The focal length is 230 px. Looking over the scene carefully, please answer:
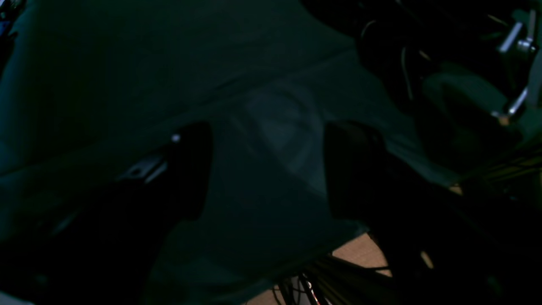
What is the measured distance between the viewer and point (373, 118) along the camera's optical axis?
0.22 m

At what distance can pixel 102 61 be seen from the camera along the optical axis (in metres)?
0.25

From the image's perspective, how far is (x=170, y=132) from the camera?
229mm

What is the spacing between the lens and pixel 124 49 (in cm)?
25.7

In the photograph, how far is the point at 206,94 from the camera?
0.792 ft

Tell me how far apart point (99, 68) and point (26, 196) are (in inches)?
5.67

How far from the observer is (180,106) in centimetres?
23.7

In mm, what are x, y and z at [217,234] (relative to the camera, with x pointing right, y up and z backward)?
(-50, -69, -200)

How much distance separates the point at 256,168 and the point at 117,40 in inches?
8.72

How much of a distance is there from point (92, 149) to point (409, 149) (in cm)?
30.0

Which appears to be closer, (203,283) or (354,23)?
(203,283)

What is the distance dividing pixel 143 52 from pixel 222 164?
16.2cm

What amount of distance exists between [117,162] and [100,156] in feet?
0.06

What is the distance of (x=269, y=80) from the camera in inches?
9.72

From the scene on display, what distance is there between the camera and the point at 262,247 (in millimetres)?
198

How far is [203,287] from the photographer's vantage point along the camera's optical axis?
18.8 cm

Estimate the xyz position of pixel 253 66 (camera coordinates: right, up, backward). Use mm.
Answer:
(-25, 96, -252)

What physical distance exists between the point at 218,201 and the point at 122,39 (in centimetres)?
22.0

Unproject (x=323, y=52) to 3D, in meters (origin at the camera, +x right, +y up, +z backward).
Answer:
(0.054, 0.114, -0.257)

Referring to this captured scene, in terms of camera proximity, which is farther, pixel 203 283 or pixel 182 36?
pixel 182 36
